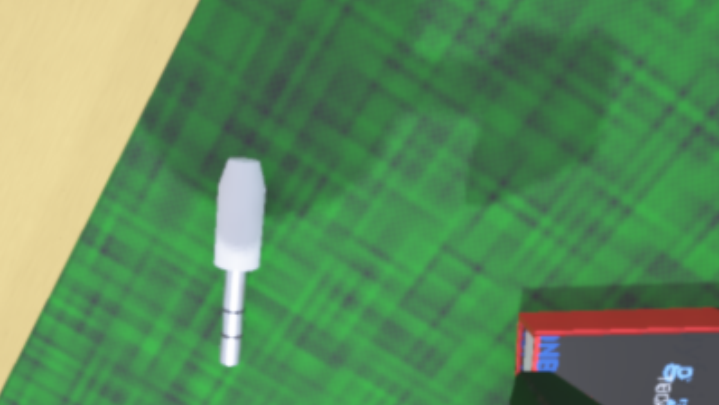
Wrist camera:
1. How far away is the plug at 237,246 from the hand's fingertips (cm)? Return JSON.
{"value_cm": 4.7}
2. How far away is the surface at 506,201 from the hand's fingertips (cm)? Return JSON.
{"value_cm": 8.9}
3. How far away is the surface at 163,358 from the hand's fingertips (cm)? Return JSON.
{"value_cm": 6.8}
